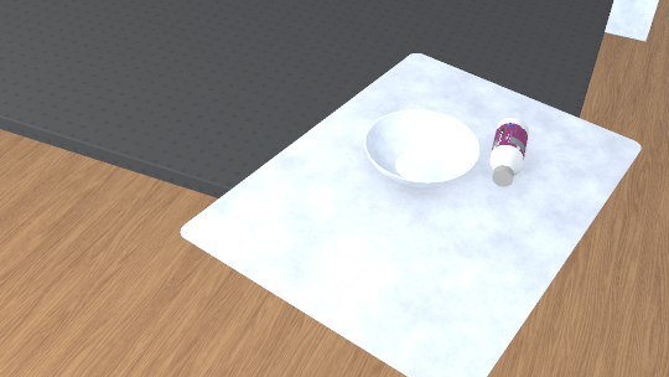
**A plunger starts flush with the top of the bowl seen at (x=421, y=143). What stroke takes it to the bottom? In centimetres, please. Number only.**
4.2

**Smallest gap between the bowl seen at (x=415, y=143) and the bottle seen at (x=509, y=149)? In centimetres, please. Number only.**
2.1

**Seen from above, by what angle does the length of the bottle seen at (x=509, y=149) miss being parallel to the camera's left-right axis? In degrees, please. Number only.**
72

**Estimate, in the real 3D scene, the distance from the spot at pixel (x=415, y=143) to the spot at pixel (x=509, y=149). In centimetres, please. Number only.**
15.0

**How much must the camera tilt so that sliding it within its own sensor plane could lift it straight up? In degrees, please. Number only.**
42

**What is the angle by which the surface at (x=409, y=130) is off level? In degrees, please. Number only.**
39

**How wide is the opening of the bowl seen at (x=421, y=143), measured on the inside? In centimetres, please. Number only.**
16.5

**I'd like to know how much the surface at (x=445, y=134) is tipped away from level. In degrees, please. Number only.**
41

